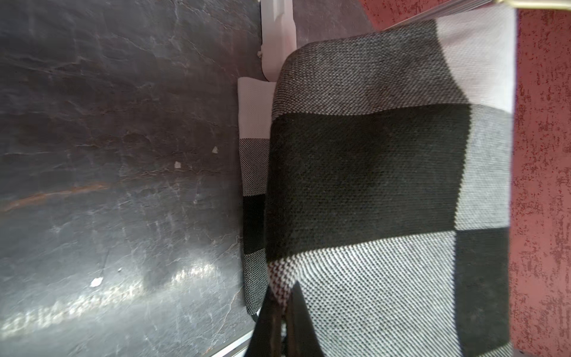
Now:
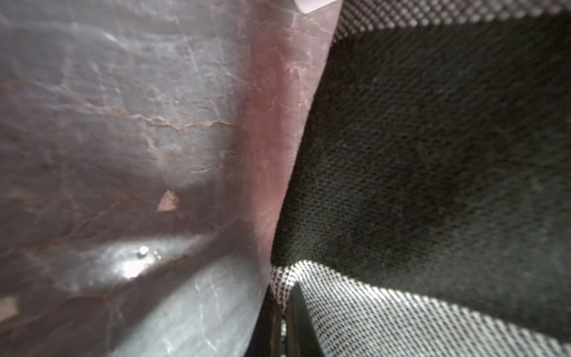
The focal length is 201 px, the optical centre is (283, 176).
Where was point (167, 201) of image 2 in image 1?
[215, 149]
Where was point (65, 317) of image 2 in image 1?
[189, 173]
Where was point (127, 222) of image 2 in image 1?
[204, 152]
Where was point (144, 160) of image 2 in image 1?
[209, 134]
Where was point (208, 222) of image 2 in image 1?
[228, 161]
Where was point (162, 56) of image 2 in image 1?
[216, 104]
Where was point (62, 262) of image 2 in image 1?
[190, 157]
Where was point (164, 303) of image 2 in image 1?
[212, 185]
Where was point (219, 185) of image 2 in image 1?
[232, 149]
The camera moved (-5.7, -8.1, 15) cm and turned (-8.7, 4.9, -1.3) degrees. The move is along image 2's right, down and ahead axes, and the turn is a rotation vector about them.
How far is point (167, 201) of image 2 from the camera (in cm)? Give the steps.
Same point in image 1: (215, 149)
Lens distortion: small
Without the rotation = (215, 149) rotated by (8.7, -4.9, 1.3) degrees = (194, 114)
Parallax in y = 114 − 201 = -87 px
Pixels from centre = 114 − 176 = -62 px
Depth = (focal length × move down − pixels from centre × move ahead) ÷ parallax = (201 × (-8.1) − (-62) × 15) ÷ (-87) = (-1628.1 − (-930)) ÷ (-87) = -698.1 ÷ (-87) = 8.0 cm
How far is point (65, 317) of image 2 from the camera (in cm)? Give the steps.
Same point in image 1: (189, 173)
Lens distortion: small, but non-square pixels can throw off triangulation
Estimated depth ≈ 6.3 cm
